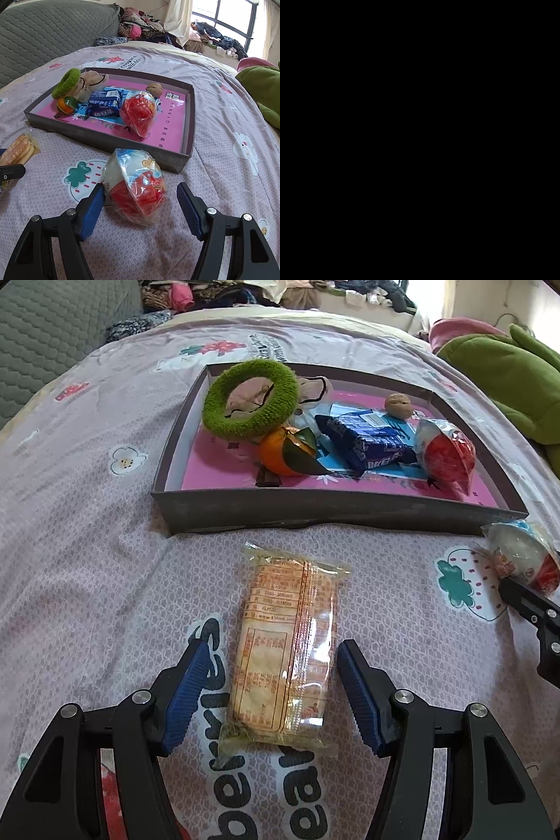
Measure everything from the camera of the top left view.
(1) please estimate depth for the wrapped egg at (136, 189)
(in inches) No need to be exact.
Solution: 3
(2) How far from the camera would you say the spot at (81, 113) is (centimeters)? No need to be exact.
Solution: 22
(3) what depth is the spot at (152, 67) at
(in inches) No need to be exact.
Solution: 17
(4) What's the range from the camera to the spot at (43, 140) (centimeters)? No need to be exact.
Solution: 17
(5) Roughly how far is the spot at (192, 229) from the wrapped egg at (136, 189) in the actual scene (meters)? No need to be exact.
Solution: 0.05
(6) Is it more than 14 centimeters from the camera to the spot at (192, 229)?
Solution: No.
